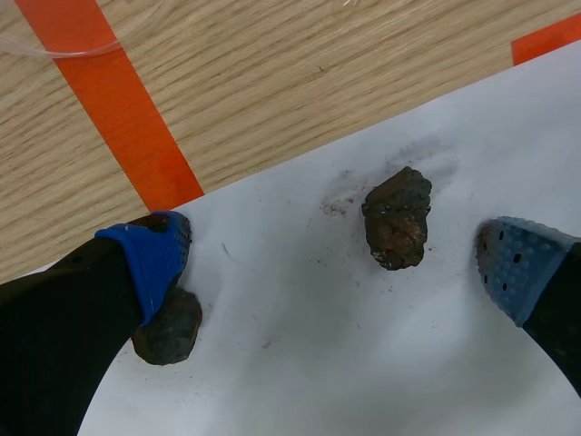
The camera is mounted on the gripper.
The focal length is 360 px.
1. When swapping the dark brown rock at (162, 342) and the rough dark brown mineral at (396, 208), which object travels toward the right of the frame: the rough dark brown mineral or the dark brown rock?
The dark brown rock
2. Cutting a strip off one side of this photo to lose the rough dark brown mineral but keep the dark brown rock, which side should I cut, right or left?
Right
